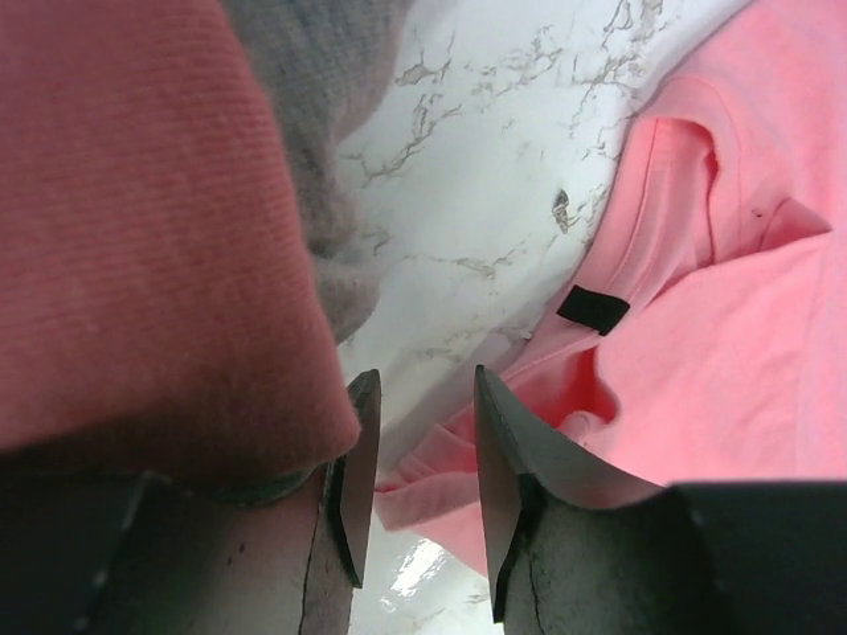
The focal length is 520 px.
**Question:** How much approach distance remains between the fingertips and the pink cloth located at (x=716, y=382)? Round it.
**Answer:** Roughly 4 cm.

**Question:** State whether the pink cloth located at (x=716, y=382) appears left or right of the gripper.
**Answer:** Right.

